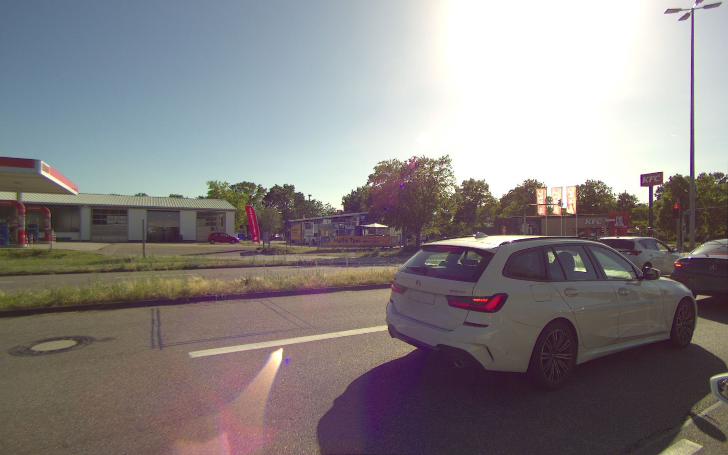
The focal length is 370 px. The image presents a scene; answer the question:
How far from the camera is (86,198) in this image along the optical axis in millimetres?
47813

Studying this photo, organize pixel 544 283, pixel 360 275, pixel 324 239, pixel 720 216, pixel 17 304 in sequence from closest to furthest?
pixel 544 283 → pixel 17 304 → pixel 360 275 → pixel 324 239 → pixel 720 216

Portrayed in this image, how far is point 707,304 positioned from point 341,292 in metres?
7.88

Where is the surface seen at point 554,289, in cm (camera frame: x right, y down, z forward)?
(186, 56, 371)

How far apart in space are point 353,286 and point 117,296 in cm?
513

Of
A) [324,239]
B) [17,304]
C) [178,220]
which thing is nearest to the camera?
[17,304]

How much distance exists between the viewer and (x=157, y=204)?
49.8 metres

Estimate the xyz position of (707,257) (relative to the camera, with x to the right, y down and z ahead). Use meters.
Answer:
(7.06, 0.55, 7.72)

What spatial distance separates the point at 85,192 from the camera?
5277 cm

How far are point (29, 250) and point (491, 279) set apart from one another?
29.6 meters

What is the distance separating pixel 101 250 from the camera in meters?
26.3

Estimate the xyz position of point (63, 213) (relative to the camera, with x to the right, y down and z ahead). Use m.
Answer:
(-36.44, -1.95, 44.83)

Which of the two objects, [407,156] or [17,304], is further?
[407,156]

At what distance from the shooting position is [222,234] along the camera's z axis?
48.7m

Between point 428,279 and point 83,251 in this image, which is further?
point 83,251

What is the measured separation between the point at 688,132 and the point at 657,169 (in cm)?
7039

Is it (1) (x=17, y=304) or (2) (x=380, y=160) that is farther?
(2) (x=380, y=160)

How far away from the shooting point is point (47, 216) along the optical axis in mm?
35893

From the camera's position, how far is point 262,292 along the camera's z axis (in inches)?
336

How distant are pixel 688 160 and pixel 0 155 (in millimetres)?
43504

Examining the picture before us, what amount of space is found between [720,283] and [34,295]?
1318 cm

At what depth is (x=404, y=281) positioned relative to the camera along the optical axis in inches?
158

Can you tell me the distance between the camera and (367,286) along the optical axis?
32.3 feet
